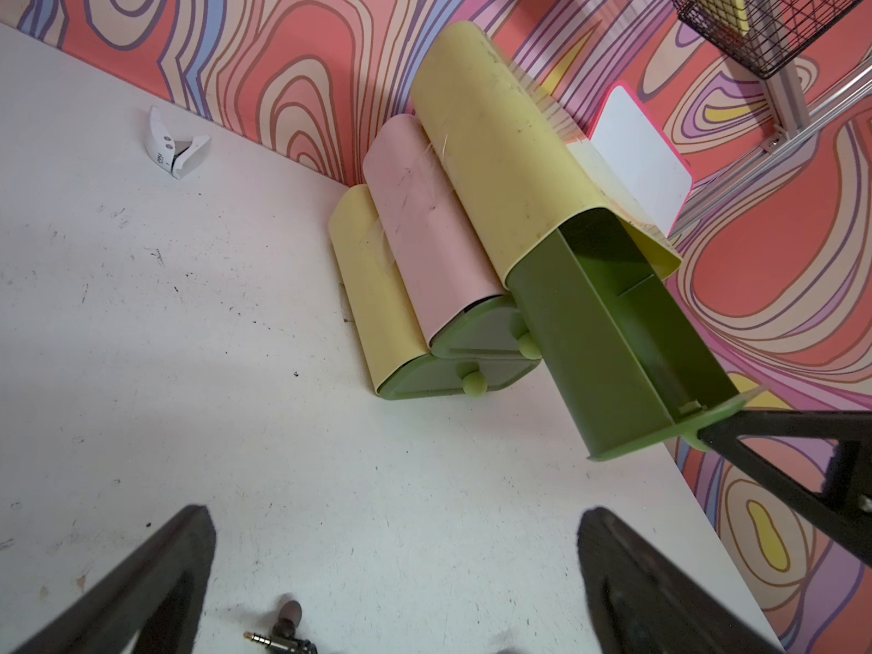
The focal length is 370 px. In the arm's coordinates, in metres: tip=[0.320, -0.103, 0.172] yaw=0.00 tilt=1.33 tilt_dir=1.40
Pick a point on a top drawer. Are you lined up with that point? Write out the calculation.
Top drawer: pixel (616, 339)
Going straight down, the gripper lands at: (227, 628)
Gap right in the picture ≈ 0.101 m
Gap up in the picture ≈ 0.089 m
Picture right, in the arm's axes = (cos(yaw), sin(yaw)) = (cos(0.00), sin(0.00)) = (1.000, 0.000)
Picture up, in the arm's axes = (-sin(yaw), cos(yaw)) = (0.000, 1.000)
Move = gap right × picture right + gap up × picture up = 0.101 × (1.000, 0.000) + 0.089 × (0.000, 1.000) = (0.101, 0.089) m
New position = tip + move = (0.320, -0.103) + (0.101, 0.089) = (0.421, -0.014) m
Distance to move = √(0.101² + 0.089²) = 0.135 m
Lined up (within 0.02 m)? 0.135 ≥ 0.02, so no
